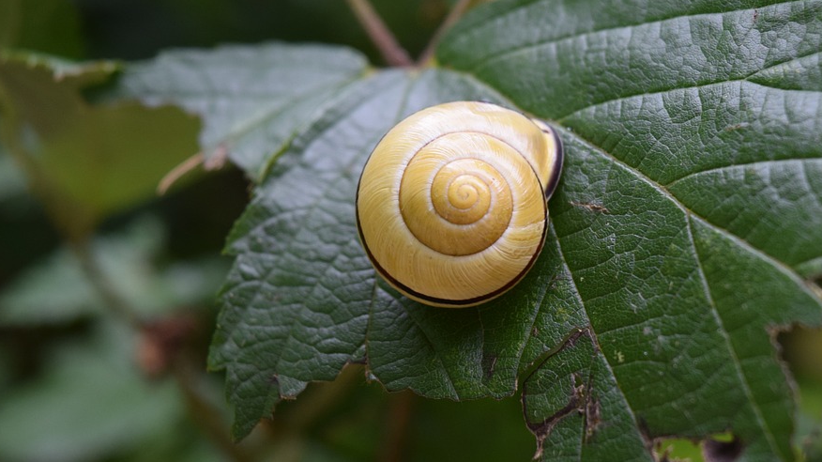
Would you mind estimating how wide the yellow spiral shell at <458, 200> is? Around 2.0 cm, I'd say.
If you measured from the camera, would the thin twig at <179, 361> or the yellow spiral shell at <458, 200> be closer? The yellow spiral shell.
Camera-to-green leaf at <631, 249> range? 10.6 cm, roughly.
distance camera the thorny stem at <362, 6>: Depth: 13.5 cm.
